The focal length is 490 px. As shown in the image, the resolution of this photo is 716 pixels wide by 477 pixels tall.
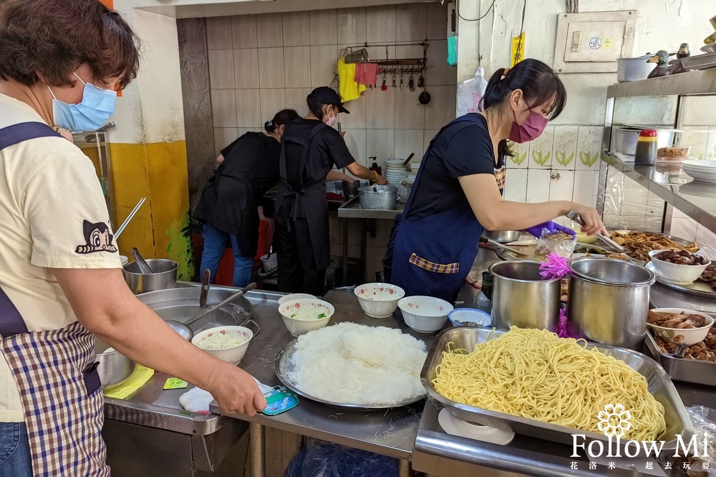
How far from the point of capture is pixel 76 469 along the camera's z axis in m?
1.14

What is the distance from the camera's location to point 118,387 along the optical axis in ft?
5.04

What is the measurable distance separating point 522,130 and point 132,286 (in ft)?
6.02

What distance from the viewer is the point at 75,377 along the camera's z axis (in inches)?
45.3

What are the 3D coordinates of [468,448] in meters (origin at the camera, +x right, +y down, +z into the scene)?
(0.26, 0.49, 1.14)

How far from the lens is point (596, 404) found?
3.85 ft

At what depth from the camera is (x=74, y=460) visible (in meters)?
1.14

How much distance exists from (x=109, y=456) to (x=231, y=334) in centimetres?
53

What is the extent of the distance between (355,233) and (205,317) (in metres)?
3.20

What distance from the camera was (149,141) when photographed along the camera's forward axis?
4.03 meters

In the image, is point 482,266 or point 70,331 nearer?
point 70,331

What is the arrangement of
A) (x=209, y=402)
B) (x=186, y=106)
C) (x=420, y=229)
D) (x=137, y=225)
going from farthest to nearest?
(x=186, y=106)
(x=137, y=225)
(x=420, y=229)
(x=209, y=402)

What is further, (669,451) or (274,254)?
(274,254)

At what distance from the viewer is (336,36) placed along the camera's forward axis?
4.75 m

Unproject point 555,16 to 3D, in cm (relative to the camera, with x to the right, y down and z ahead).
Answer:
(121, -136, 301)

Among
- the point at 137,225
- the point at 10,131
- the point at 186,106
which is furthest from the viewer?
the point at 186,106

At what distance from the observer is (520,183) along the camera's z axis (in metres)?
3.28

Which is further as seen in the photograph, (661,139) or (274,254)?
(274,254)

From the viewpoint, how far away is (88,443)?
1.18 m

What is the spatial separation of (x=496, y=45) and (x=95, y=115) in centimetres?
258

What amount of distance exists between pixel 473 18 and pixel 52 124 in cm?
269

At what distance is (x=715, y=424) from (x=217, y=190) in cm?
356

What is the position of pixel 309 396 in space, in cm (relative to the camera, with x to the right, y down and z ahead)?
(-14, 45, 138)
